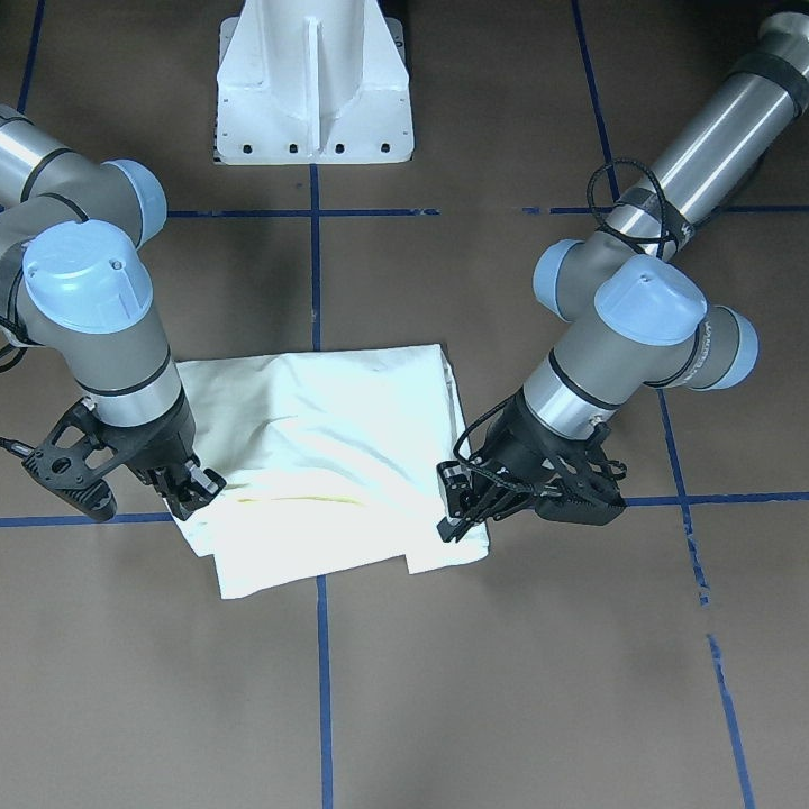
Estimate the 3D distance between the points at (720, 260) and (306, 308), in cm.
53.9
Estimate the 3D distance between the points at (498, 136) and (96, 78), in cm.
56.3
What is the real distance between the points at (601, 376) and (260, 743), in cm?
46.3
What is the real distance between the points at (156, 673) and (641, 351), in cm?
54.0
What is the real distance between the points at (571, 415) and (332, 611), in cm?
32.2
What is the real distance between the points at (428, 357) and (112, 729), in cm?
49.6
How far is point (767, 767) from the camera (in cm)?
74.8
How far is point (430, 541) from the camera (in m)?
0.801
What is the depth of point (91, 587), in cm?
78.5
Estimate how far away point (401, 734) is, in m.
0.746
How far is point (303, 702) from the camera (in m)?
0.753
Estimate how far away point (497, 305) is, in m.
0.956
